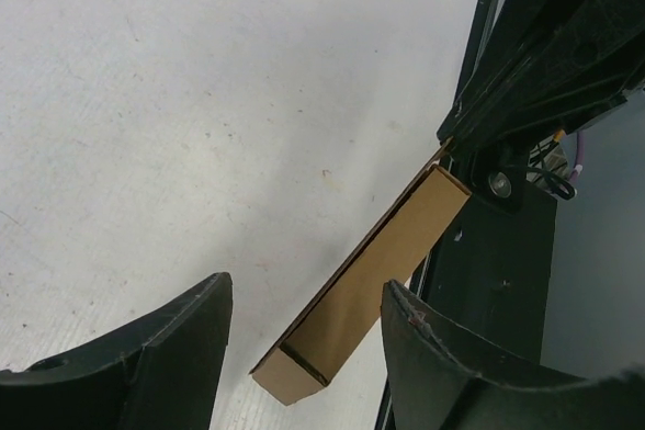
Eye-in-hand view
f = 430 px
> What distance is the box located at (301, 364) from the robot's fingertips? (Unit: cm) Number only.
3.7
